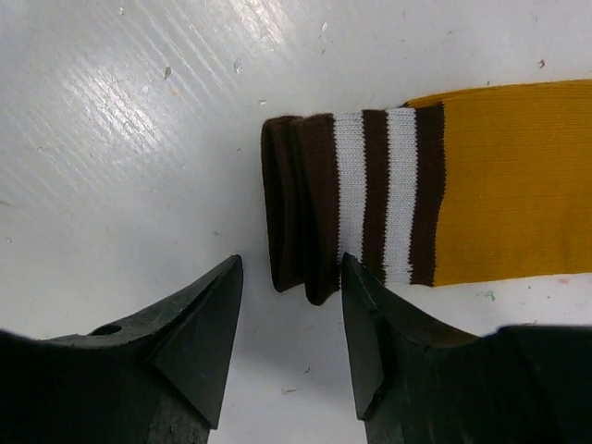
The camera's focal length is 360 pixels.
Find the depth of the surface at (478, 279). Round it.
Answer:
16 cm.
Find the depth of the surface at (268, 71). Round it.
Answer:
13 cm.
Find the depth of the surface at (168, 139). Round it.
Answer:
13 cm.
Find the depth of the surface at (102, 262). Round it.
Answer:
14 cm.
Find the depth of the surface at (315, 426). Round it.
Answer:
18 cm.
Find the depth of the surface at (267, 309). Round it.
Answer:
16 cm.
